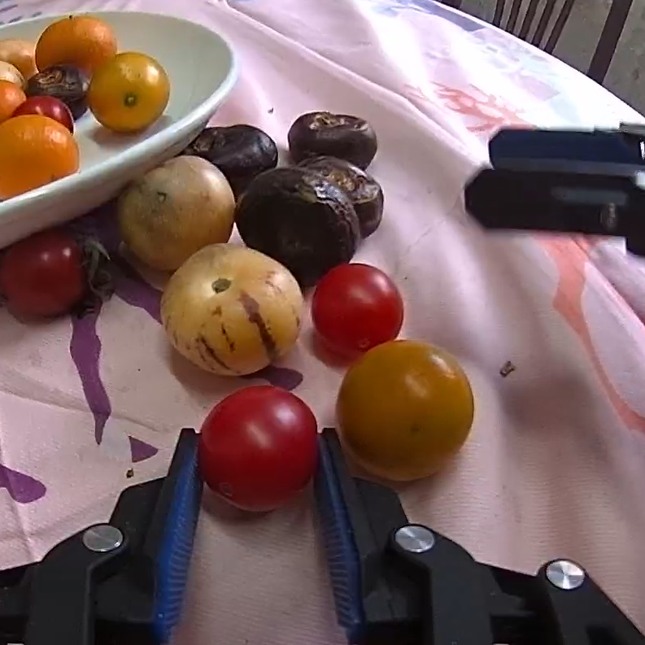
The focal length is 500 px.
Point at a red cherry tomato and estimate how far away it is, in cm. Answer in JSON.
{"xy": [259, 445], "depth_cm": 10.7}
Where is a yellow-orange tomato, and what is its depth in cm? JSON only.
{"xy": [403, 411], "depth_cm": 11.5}
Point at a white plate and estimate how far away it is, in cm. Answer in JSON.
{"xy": [198, 54], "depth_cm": 23.9}
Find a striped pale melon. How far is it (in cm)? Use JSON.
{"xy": [233, 309], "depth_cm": 13.2}
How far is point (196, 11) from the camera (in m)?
0.373
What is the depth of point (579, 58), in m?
0.981
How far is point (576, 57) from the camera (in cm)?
97.3
